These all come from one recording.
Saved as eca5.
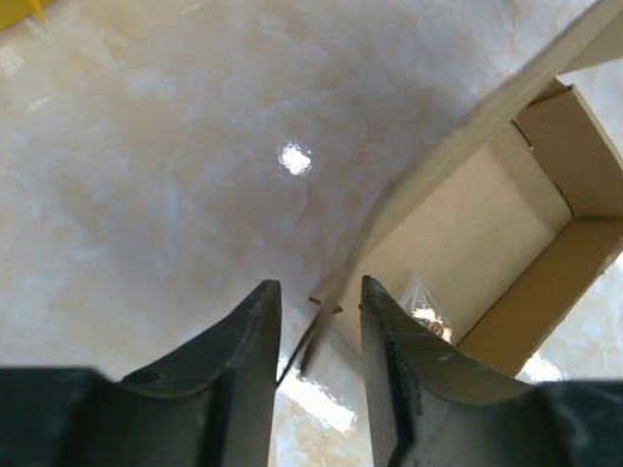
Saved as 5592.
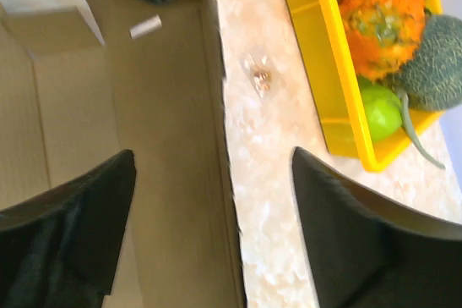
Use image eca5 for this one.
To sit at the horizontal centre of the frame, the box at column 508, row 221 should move left.
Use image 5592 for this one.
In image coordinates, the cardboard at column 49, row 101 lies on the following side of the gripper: left.
